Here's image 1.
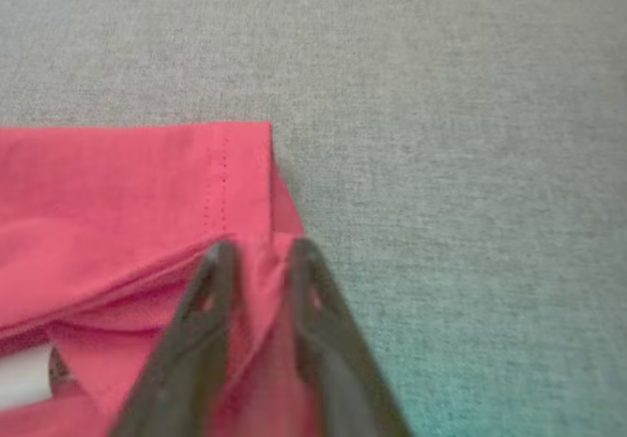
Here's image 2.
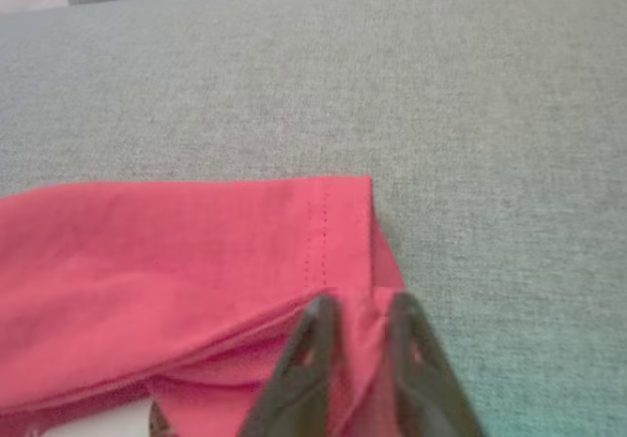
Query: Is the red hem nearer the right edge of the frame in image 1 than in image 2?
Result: No.
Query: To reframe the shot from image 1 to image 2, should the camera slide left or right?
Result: Left.
